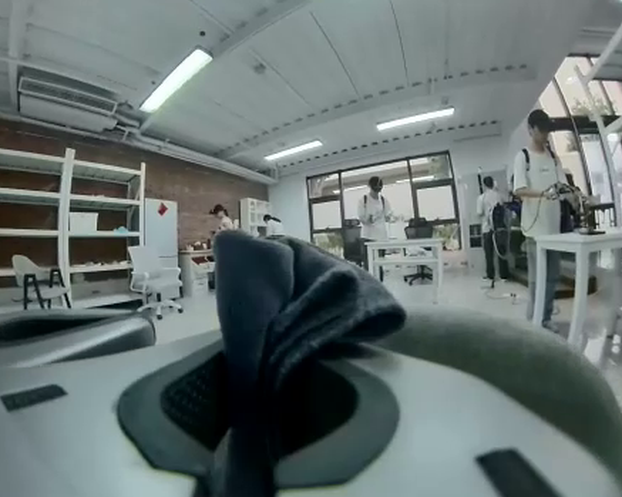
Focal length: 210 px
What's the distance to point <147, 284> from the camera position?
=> From the lens, point <147, 284> is about 1.954 m away.
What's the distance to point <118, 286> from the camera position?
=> From the lens, point <118, 286> is about 2.320 m away.
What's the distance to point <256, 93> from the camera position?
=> From the lens, point <256, 93> is about 2.446 m away.
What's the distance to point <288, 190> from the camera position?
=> From the lens, point <288, 190> is about 5.530 m away.
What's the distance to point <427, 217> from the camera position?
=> From the lens, point <427, 217> is about 4.616 m away.
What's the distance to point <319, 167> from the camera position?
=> From the lens, point <319, 167> is about 5.184 m away.
